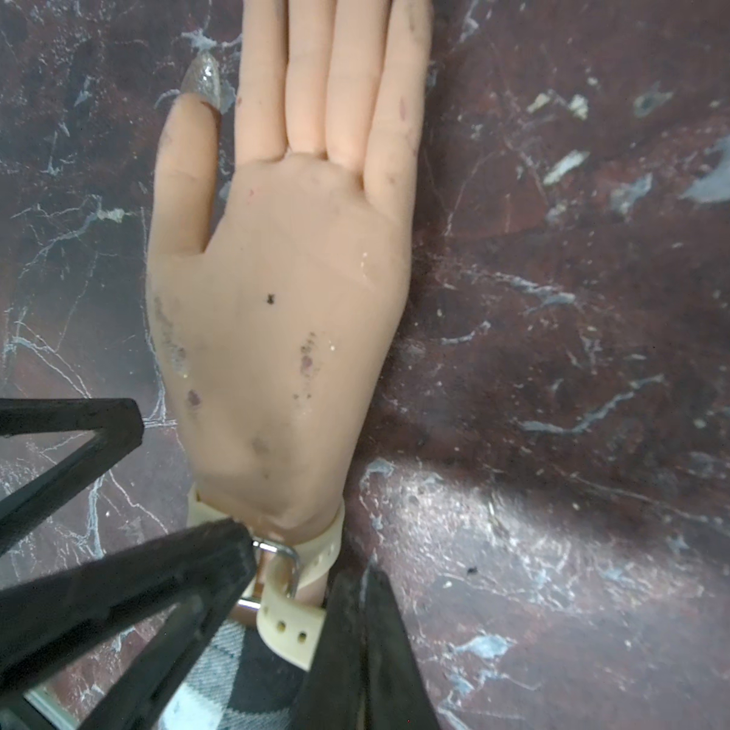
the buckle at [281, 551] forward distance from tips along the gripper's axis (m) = 0.018
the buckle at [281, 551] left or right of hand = left
